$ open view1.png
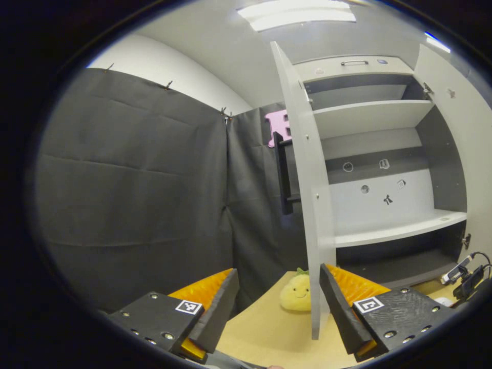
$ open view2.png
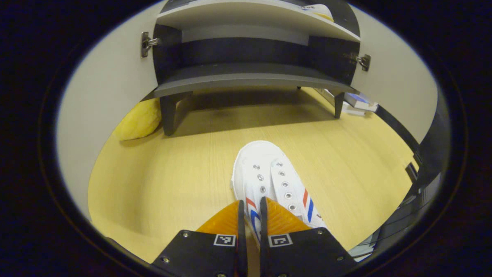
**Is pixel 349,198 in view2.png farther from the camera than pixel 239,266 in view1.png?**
Nope.

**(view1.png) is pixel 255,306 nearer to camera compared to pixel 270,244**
Yep.

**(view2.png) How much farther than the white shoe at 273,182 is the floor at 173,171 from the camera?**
0.050 m.

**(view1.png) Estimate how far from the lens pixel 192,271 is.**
0.899 m.

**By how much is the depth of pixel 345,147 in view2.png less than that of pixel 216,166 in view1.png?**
1.088 m.

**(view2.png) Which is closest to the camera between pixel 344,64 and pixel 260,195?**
Pixel 260,195.

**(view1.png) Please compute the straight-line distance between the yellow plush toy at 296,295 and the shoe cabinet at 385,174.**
0.772 m.

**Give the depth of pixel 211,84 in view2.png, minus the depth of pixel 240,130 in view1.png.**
-1.217 m.

